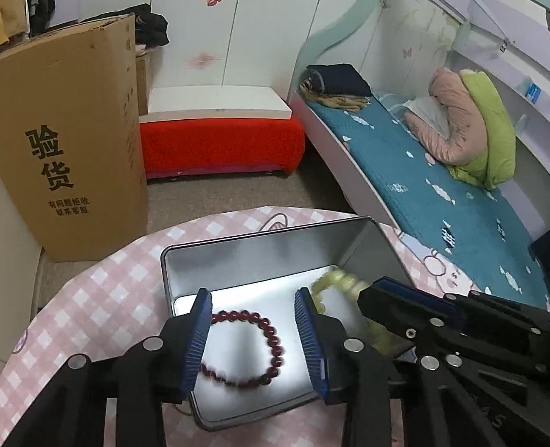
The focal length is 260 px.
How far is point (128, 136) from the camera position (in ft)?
2.160

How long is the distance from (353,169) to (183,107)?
2.480ft

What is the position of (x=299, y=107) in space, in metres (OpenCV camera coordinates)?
(0.138, -0.624, 1.312)

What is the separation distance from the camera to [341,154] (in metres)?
1.043

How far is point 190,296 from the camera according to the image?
18.0cm

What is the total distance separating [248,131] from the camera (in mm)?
1121

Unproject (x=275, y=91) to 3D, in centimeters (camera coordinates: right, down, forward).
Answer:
(1.4, -75.9, 138.3)

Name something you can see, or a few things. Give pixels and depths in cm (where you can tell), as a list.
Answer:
- open metal tin (266, 251): 16.6 cm
- dark red bracelet (243, 350)
- round table (93, 284): 16.8 cm

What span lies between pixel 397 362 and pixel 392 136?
1337 mm

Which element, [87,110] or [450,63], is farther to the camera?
[450,63]

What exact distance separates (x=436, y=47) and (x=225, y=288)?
2.082 m

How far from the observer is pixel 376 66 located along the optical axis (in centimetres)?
136.7

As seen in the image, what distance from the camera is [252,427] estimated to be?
0.438 ft

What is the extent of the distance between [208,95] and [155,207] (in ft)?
1.938

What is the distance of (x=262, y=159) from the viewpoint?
1278 millimetres

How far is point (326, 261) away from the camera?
216 millimetres

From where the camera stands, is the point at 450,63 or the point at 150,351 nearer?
the point at 150,351
